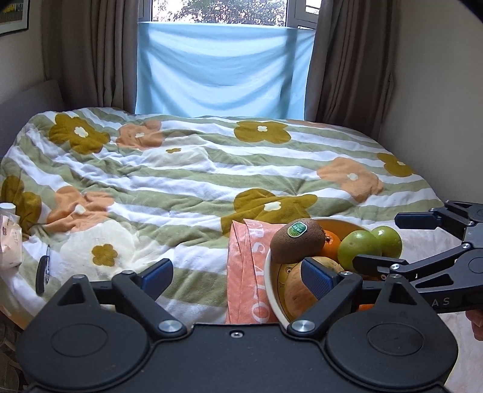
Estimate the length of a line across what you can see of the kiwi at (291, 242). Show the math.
Actual span ≈ 6.1 cm
Opposite edges: (271, 250), (323, 230)
Span in the image = sqrt((323 - 271)^2 + (250 - 230)^2) = 56 px
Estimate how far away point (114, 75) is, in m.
1.017
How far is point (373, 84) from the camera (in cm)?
111.4
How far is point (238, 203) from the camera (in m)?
0.668
